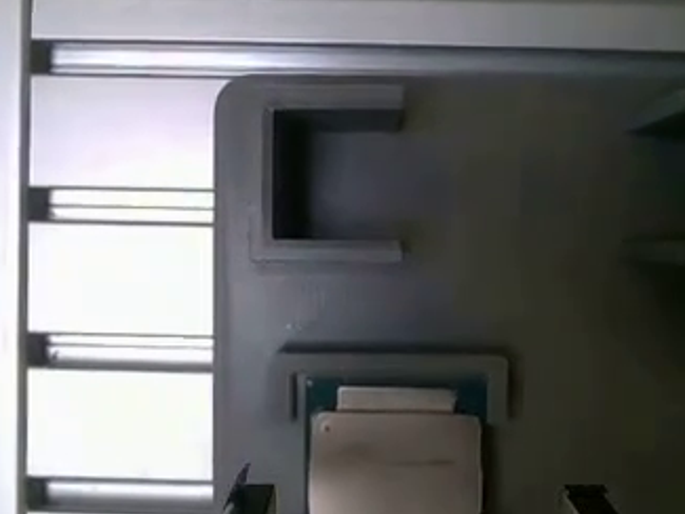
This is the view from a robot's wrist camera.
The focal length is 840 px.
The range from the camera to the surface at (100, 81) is 22.4cm.
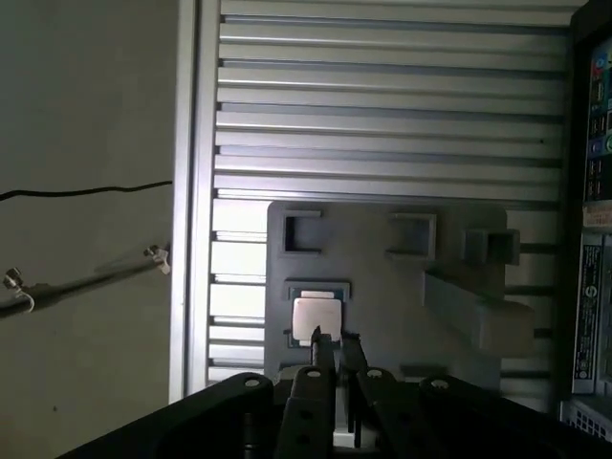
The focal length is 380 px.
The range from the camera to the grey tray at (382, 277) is 34.3cm.
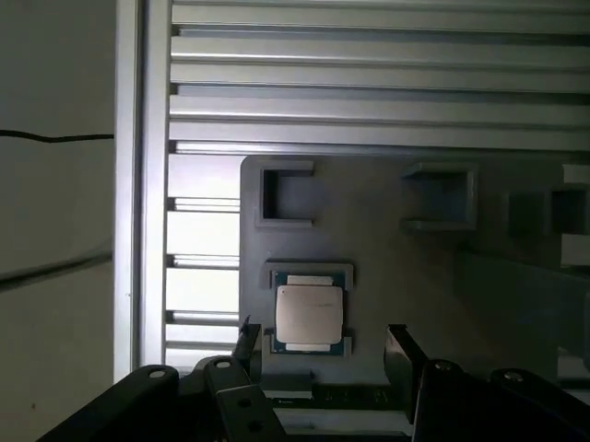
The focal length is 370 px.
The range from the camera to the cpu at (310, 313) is 23.2cm.
